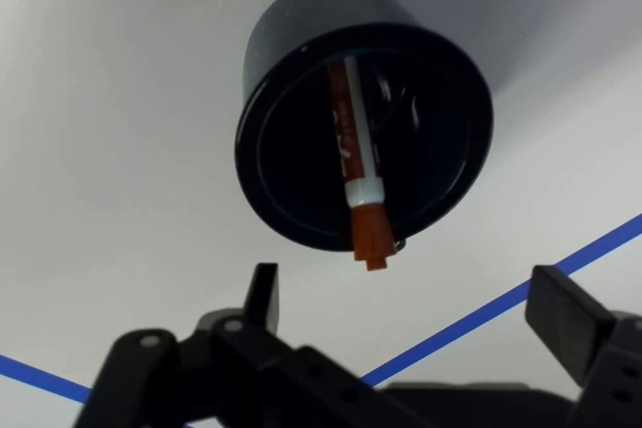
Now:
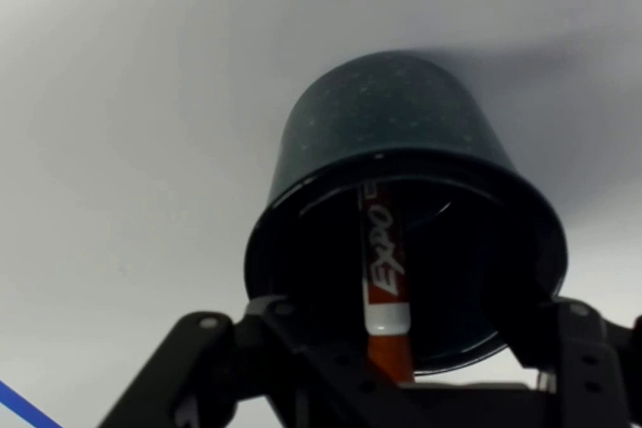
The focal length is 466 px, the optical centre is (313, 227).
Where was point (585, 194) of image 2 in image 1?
[517, 32]
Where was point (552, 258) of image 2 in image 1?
[461, 77]
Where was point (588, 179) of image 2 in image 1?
[513, 17]
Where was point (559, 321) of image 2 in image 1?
on the gripper
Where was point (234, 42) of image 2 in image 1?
[164, 24]
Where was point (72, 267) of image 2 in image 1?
[124, 272]
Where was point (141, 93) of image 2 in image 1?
[113, 100]
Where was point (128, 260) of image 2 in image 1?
[164, 249]
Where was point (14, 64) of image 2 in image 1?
[10, 116]
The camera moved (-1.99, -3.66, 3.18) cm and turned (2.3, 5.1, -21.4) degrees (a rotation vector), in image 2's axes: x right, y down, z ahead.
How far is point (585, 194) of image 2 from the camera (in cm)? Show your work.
Match in image 1: (517, 32)
Lens distortion: small
Corrected for the turn = (517, 32) rotated by (-2.3, -5.1, 21.4) degrees = (518, 136)
Parallax in x = 518 - 585 = -67 px
Pixels from centre = 518 - 313 = 205 px
Depth = (focal length · move right - pixels from centre · move ahead) / parallax = (466 · (-1.99) - 205 · 3.18) / (-67) = (-927.34 - 651.9) / (-67) = -1579.24 / (-67) = 23.6 cm
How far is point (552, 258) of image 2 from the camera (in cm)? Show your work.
Match in image 1: (461, 77)
Lens distortion: small
Corrected for the turn = (461, 77) rotated by (-2.3, -5.1, 21.4) degrees = (455, 155)
Parallax in y = 155 - 258 = -103 px
Pixels from centre = 155 - 227 = -72 px
Depth = (focal length · move down - pixels from centre · move ahead) / parallax = (466 · (-3.66) - (-72) · 3.18) / (-103) = (-1705.56 - (-228.96)) / (-103) = -1476.6 / (-103) = 14.3 cm
